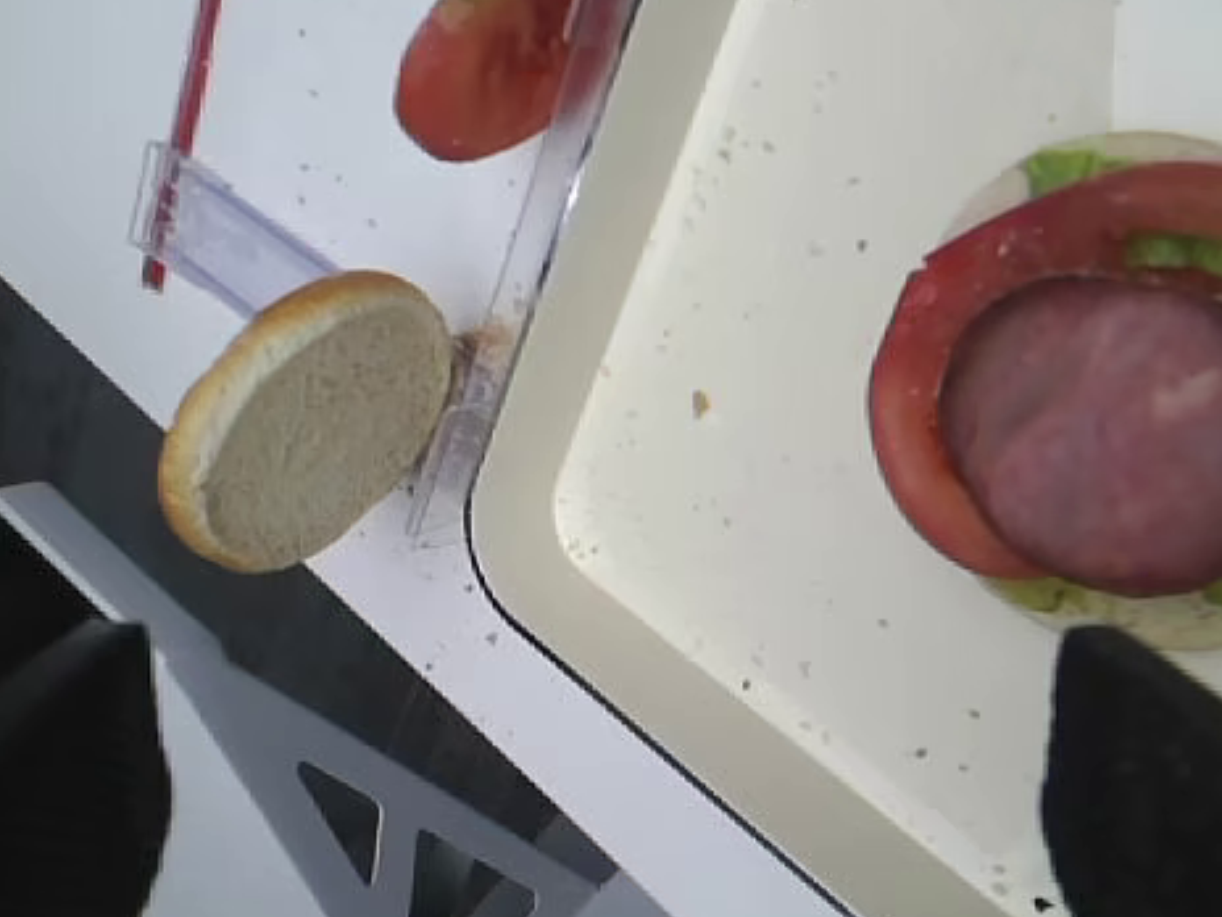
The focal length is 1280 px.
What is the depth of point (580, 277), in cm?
31.5
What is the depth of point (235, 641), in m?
0.459
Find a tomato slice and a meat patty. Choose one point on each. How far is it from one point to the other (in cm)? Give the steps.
Tomato slice: at (1065, 235), depth ≈ 23.2 cm
Meat patty: at (1123, 422), depth ≈ 21.9 cm
Offset across the image ≈ 3.3 cm
Depth offset = 23.2 - 21.9 = 1.3 cm
Total distance = √(offset across the image² + depth offset²) = √(3.3² + 1.3²) = 3.5 cm
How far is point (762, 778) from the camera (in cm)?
30.3
